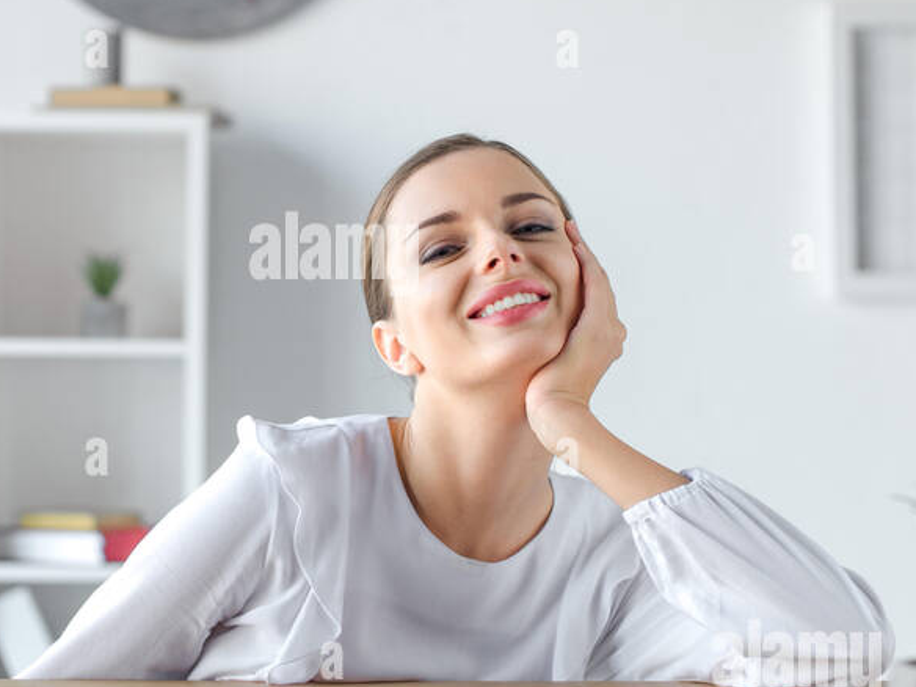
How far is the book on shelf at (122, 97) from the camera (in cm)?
295.7
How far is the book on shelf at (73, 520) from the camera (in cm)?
297.9
